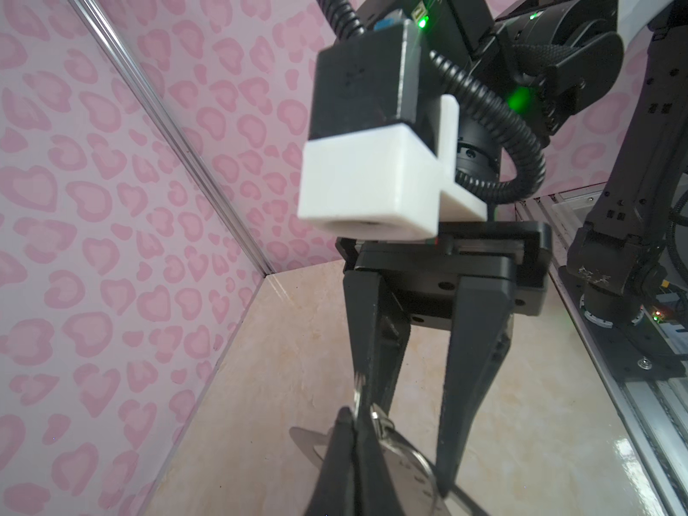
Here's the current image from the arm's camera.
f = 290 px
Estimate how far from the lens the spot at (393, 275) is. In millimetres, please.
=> Approximately 137 mm.
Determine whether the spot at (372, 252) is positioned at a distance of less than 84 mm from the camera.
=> No.
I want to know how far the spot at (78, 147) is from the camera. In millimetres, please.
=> Approximately 543 mm.
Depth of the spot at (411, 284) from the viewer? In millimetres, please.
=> Approximately 137 mm.
